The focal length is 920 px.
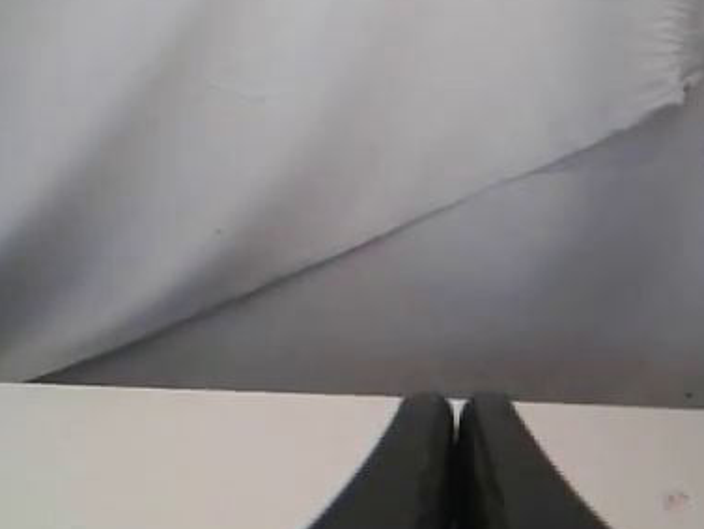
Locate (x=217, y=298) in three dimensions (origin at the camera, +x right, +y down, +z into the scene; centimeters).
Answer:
(-12.8, 3.2, 90.6)

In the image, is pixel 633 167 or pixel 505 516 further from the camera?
pixel 633 167

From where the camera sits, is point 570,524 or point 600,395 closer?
point 570,524

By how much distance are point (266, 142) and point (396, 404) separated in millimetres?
279

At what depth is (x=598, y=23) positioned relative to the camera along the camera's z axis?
743 millimetres

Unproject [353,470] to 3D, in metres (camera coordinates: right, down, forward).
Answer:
(0.002, 0.135, 0.611)

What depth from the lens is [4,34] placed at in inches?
32.98

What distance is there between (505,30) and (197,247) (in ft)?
1.146

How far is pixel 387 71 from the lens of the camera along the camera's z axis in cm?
79.1

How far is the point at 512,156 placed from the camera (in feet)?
2.610

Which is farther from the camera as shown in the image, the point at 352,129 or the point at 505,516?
the point at 352,129

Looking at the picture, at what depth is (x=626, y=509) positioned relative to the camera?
53.8 cm

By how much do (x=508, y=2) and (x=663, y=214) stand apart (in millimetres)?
228

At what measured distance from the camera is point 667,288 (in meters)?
0.808

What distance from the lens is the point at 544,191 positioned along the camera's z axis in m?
0.807

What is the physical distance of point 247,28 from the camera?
80.2 centimetres

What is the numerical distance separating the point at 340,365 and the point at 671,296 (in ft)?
1.065

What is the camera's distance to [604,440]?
619mm

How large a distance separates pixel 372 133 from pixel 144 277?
269 mm

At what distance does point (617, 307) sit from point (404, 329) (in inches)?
7.97

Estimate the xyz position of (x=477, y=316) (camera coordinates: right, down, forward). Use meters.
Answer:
(0.118, 0.049, 0.861)
